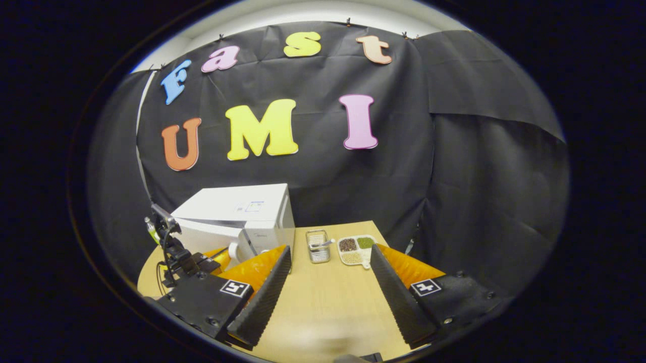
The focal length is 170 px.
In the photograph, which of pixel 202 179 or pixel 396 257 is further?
pixel 202 179

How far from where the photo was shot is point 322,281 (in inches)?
16.90

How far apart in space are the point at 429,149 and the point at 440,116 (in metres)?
0.226

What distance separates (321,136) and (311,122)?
3.45 inches

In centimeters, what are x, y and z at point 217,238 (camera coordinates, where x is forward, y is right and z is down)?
(32.3, -27.1, 15.3)

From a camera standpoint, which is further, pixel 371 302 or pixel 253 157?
pixel 253 157

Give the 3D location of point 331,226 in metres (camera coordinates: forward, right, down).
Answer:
(0.742, 0.030, 0.221)

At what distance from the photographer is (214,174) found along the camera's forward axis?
0.677 meters

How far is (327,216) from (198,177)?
733 mm

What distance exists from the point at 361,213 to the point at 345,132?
483 millimetres

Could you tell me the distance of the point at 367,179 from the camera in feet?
2.585

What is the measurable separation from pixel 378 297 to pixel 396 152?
2.348ft

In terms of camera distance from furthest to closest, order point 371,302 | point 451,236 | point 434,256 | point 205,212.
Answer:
point 434,256, point 451,236, point 205,212, point 371,302

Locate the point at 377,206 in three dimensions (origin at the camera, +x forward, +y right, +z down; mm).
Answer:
(841, 286, 130)

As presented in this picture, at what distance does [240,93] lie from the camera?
1.961 ft

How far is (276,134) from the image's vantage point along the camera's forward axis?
2.306ft

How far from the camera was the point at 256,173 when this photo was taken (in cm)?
74.9

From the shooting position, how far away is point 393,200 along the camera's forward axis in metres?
0.830

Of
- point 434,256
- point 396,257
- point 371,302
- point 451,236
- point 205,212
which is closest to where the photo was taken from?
point 396,257

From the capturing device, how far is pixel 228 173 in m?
0.708

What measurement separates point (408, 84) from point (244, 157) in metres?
0.952

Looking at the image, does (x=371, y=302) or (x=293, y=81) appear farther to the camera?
(x=293, y=81)

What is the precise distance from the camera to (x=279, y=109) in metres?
0.665
